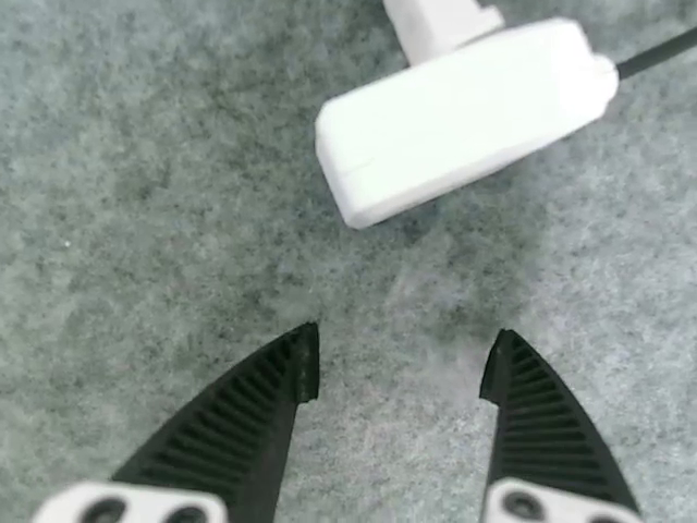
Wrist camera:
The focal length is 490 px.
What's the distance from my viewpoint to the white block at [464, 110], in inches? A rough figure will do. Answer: 3 in.
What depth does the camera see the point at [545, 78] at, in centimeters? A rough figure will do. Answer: 8 cm.
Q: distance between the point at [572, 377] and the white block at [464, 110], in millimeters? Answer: 87 mm.
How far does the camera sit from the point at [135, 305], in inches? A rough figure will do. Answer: 5 in.
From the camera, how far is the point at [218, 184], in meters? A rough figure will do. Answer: 0.12 m.
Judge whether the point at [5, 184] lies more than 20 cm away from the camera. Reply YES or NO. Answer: NO.
